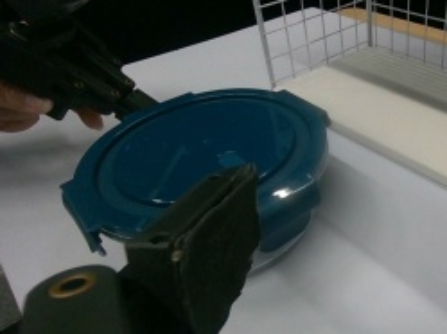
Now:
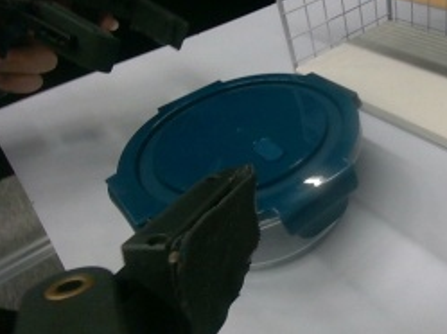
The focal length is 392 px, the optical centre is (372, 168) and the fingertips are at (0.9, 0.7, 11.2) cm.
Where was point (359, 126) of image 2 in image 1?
[327, 143]
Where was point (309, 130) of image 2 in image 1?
[277, 144]
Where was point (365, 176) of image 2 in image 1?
[331, 194]
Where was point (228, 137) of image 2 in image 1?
[194, 149]
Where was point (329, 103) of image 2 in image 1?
[298, 119]
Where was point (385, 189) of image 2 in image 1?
[350, 208]
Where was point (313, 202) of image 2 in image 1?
[277, 213]
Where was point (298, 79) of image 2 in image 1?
[269, 95]
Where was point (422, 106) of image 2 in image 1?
[395, 130]
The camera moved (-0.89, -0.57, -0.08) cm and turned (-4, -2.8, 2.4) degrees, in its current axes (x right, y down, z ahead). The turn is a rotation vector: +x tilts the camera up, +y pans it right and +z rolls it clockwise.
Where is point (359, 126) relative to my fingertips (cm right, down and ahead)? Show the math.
Match in image 1: (327, 143)
Lens distortion: small
Corrected for the turn = (327, 143) rotated by (4, 2.8, -2.4) degrees = (344, 117)
Shift in x = 344 - 359 = -15 px
Pixels from centre = 344 - 372 = -28 px
Depth = (focal length * move right - pixels from centre * move ahead) / shift = (392 * (-0.89) - (-28) * (-0.08)) / (-15) = (-348.88 - 2.24) / (-15) = -351.12 / (-15) = 23.4 cm
Right of the camera = (x - centre x) * depth / focal length = (359 - 372) * 23.4 / 392 = -0.8 cm
Down from the camera = (y - centre y) * depth / focal length = (126 - 168) * 23.4 / 392 = -2.5 cm
Offset = (right, down, depth) - fingertips = (-0.8, -2.5, 23.4) - (0.9, 0.7, 11.2) = (-1.7, -3.2, 12.2) cm
Is that point where the fingertips would close? no
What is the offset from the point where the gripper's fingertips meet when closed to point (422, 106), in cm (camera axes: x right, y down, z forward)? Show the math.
Match in image 1: (395, 130)
Lens distortion: small
Corrected for the turn = (395, 130) rotated by (4, 2.8, -2.4) degrees = (412, 101)
Shift in x = 412 - 422 = -10 px
Pixels from centre = 412 - 372 = 40 px
Depth = (focal length * move right - pixels from centre * move ahead) / shift = (392 * (-0.89) - 40 * (-0.08)) / (-10) = (-348.88 - (-3.2)) / (-10) = -345.68 / (-10) = 34.6 cm
Right of the camera = (x - centre x) * depth / focal length = (422 - 372) * 34.6 / 392 = 4.4 cm
Down from the camera = (y - centre y) * depth / focal length = (106 - 168) * 34.6 / 392 = -5.5 cm
Offset = (right, down, depth) - fingertips = (4.4, -5.5, 34.6) - (0.9, 0.7, 11.2) = (3.5, -6.2, 23.4) cm
Is that point where the fingertips would close? no
